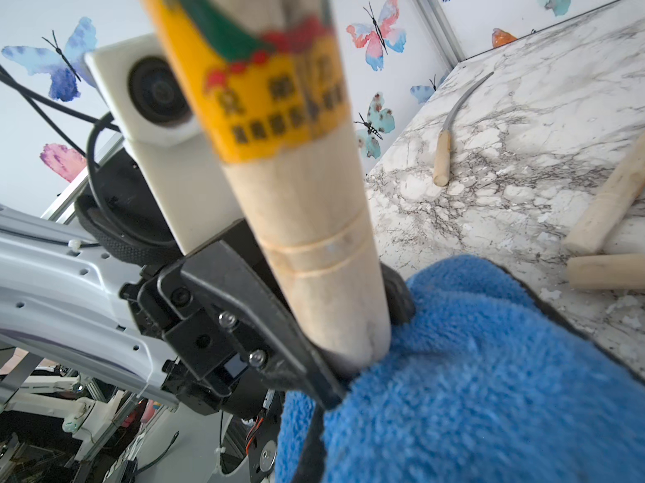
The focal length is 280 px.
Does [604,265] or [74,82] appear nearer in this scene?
[604,265]

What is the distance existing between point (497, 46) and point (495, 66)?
129mm

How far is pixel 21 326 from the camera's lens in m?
0.279

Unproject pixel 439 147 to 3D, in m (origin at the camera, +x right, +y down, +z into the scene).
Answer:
(0.195, -0.145, 0.448)

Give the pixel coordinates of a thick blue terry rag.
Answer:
(500, 383)

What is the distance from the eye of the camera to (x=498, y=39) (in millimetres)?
580

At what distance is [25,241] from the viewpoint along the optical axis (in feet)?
0.812

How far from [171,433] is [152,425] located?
150mm

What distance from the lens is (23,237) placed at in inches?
9.83

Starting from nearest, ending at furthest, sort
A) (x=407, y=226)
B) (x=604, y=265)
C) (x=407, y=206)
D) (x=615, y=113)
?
(x=604, y=265)
(x=615, y=113)
(x=407, y=226)
(x=407, y=206)

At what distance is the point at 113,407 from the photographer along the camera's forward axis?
1.051m

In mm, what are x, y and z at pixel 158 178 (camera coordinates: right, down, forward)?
(-60, -22, 107)

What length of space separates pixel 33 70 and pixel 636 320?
82.6 centimetres

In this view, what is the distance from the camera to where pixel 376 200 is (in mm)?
544

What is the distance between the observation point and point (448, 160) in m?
0.423

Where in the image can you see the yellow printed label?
(276, 94)

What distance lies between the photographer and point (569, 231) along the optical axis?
0.795 ft

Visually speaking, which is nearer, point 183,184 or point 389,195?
point 183,184

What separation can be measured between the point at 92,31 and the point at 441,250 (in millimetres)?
668
